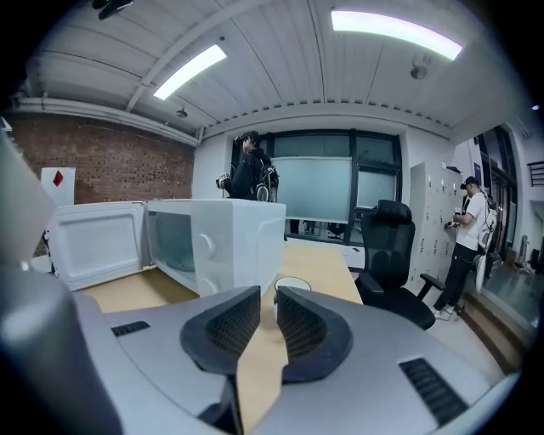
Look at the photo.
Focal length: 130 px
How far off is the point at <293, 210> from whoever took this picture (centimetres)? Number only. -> 265
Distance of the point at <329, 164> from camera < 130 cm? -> no
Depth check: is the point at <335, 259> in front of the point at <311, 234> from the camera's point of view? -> yes
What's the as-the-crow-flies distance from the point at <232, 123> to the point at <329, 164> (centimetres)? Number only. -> 224
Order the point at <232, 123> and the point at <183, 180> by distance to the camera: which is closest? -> point at <232, 123>
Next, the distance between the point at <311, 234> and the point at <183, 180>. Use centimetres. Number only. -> 331
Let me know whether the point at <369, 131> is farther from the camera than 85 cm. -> yes
